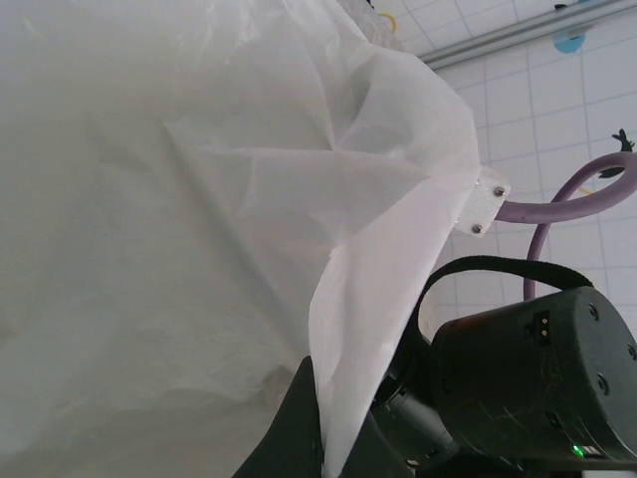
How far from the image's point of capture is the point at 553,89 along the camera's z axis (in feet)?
2.327

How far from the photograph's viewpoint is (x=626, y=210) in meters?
0.655

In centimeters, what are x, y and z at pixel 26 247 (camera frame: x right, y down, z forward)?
(-14.0, 0.3, 18.5)

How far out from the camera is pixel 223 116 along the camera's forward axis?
0.848 ft

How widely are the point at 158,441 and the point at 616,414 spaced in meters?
0.221

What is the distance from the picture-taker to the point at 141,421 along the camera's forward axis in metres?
0.219

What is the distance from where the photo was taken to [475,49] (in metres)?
0.757

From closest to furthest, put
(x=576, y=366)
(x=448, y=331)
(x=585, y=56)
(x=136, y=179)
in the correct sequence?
1. (x=576, y=366)
2. (x=448, y=331)
3. (x=136, y=179)
4. (x=585, y=56)

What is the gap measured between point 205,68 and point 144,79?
1.63 inches

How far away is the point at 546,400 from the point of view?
123 mm

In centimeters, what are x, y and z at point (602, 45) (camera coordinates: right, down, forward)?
(49.7, -34.0, 67.2)

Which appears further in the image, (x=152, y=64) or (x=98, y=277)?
(x=152, y=64)

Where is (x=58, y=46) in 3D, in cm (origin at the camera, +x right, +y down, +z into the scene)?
(-13.2, -9.9, 19.7)

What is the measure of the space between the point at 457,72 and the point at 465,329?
2.561 feet

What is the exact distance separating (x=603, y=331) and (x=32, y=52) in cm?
27.6

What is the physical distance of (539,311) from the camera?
13.6cm

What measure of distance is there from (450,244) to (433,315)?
0.148 m

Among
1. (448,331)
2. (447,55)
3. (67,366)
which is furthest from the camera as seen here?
(447,55)

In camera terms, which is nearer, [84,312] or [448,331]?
[448,331]

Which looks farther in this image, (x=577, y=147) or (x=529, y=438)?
(x=577, y=147)

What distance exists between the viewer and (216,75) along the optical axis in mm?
258

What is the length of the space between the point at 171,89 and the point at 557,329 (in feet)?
0.793

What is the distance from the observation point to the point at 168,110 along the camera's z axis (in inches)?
9.64
